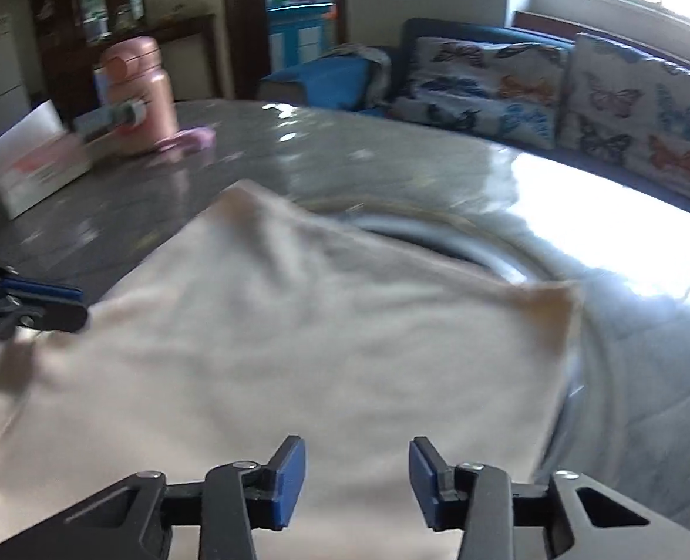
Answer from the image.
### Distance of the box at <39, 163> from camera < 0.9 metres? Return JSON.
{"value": true}

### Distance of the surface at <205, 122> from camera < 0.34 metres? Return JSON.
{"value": false}

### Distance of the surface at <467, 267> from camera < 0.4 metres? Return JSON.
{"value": true}

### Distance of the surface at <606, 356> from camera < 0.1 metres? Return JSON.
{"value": false}

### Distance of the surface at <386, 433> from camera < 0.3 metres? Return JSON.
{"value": true}

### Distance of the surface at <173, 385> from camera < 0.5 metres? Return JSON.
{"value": true}

